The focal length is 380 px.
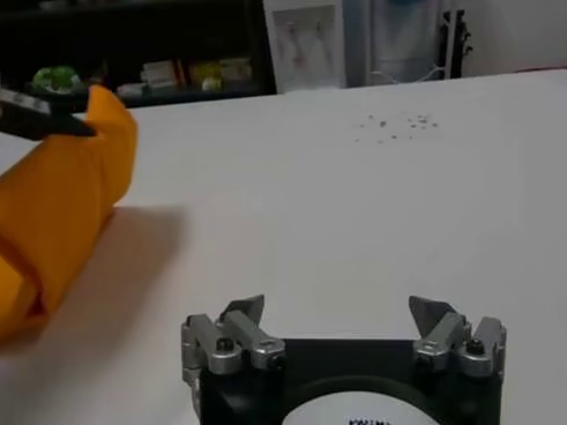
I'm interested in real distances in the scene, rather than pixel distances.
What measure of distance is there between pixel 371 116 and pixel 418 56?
1515 mm

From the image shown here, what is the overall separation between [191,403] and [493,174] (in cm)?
35.4

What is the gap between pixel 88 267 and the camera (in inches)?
14.47

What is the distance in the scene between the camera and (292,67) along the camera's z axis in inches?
62.16

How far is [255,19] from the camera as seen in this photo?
1.728m

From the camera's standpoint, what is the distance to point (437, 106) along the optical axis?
53.7cm

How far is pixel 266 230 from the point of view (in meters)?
0.369

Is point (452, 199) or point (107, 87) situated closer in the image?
point (452, 199)

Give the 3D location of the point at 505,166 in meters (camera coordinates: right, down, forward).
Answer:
(0.243, -0.050, 0.392)

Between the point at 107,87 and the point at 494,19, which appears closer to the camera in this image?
the point at 494,19

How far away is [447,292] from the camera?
276 mm

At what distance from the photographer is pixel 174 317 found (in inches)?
11.91

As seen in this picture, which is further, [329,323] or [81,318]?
[81,318]

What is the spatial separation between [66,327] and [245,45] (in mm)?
1790

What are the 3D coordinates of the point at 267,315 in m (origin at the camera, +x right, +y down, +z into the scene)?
(-0.012, 0.078, 0.288)

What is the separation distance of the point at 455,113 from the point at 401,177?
0.184 m

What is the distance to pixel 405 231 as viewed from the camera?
0.337 m

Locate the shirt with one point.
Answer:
[51, 218]
